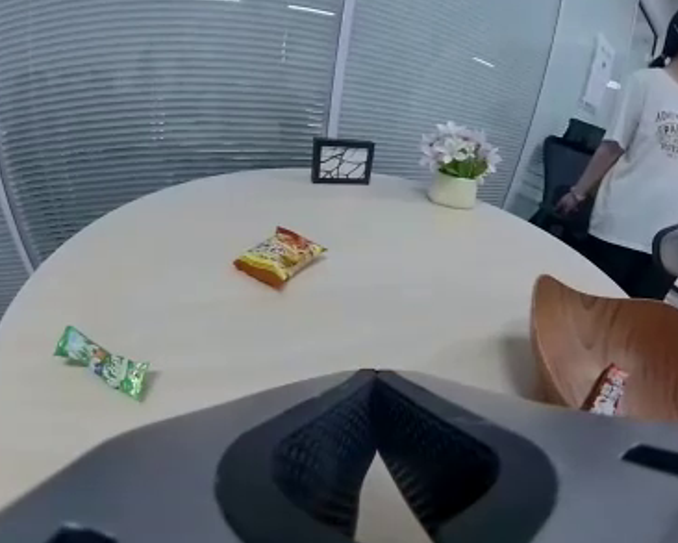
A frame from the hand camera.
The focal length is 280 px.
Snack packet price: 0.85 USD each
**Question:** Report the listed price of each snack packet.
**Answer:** Each snack packet is listed at 0.85 USD.

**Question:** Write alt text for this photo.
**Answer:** A gripper faces a round pale table holding snack packets, a wooden bowl, a black frame and a potted plant, with a person standing at the right.

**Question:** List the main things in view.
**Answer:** Snack packets, wooden bowl, black frame, potted flowers, table, gripper, chairs, person, blinds

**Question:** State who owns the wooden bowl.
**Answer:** Can't tell from the photo

**Question:** How far is the small red-and-white packet near <610, 390> located from the spot at <486, 219>? Measure in cm. Spell it out.
**Answer:** forty-eight centimetres

